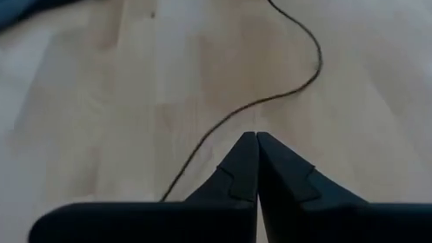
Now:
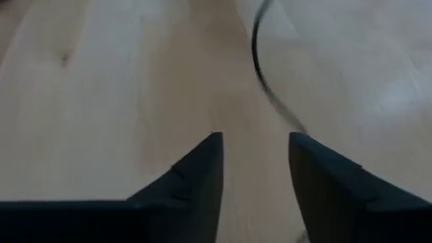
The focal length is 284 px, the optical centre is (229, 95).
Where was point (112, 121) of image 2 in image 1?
[185, 42]
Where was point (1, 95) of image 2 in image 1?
[124, 39]
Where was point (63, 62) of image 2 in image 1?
[152, 17]
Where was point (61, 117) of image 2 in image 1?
[157, 44]
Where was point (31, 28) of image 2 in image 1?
[130, 5]
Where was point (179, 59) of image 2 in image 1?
[219, 5]
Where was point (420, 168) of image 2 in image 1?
[381, 39]
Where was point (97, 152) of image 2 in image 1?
[179, 56]
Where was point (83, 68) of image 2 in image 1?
[163, 20]
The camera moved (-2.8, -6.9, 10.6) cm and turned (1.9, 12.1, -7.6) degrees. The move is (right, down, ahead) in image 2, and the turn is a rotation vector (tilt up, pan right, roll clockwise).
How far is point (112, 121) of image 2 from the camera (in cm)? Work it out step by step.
Match in image 1: (185, 42)
Lens distortion: small
With the camera's turn undone = (185, 42) rotated by (-1.9, -12.1, 7.6) degrees = (129, 39)
Shift in y = 39 − 121 = -82 px
Pixels from centre = 39 − 95 = -56 px
Depth = (focal length × move down − pixels from centre × move ahead) ÷ shift = (284 × (-6.9) − (-56) × 10.6) ÷ (-82) = (-1959.6 − (-593.6)) ÷ (-82) = -1366 ÷ (-82) = 16.7 cm
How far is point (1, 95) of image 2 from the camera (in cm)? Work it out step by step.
Match in image 1: (124, 39)
Lens distortion: small
With the camera's turn undone = (124, 39) rotated by (-1.9, -12.1, 7.6) degrees = (59, 24)
Shift in y = 24 − 95 = -71 px
Pixels from centre = 24 − 95 = -71 px
Depth = (focal length × move down − pixels from centre × move ahead) ÷ shift = (284 × (-6.9) − (-71) × 10.6) ÷ (-71) = (-1959.6 − (-752.6)) ÷ (-71) = -1207 ÷ (-71) = 17.0 cm
